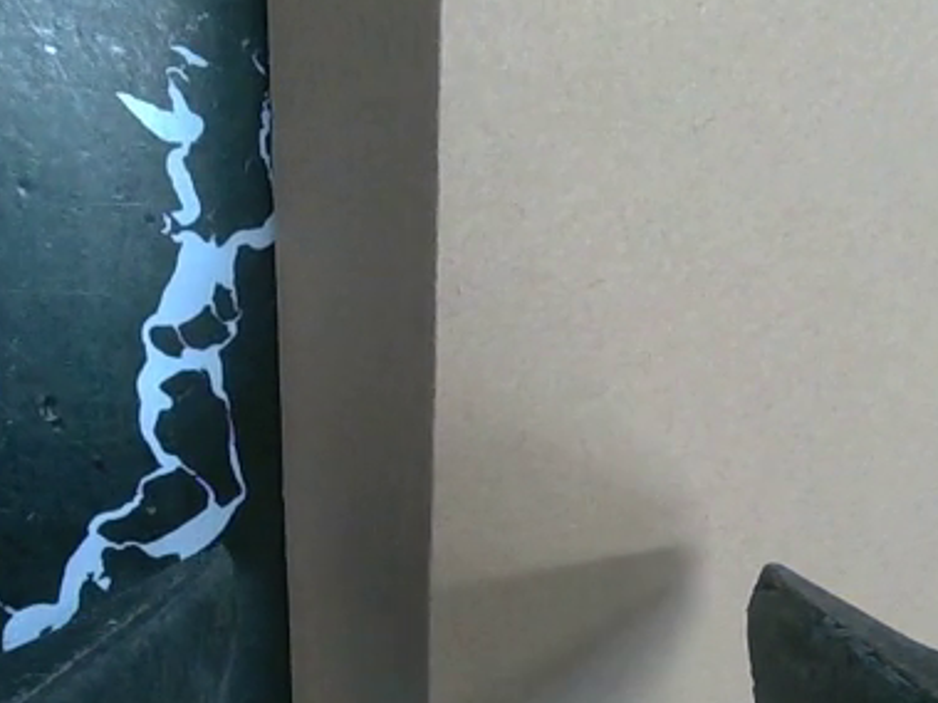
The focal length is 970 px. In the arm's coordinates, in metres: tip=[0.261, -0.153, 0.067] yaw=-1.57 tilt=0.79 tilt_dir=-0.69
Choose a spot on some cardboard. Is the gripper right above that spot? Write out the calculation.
Cardboard: at (728, 196)
Spot straight below the gripper: (487, 585)
Offset right in the picture: about 0.034 m
Offset up in the picture: about 0.058 m
Picture right, in the arm's axes = (cos(yaw), sin(yaw)) = (cos(-1.57), sin(-1.57)) = (0.001, -1.000)
Picture up, in the arm's axes = (-sin(yaw), cos(yaw)) = (1.000, 0.001)
Move = offset right * picture right + offset up * picture up = 0.034 * (0.001, -1.000) + 0.058 * (1.000, 0.001) = (0.058, -0.034) m
Target = tip + move = (0.261, -0.153) + (0.058, -0.034) = (0.319, -0.187) m
Distance to move = sqrt(0.058^2 + (-0.034)^2) = 0.067 m
Lined up (within 0.02 m)? 0.067 >= 0.02, so no
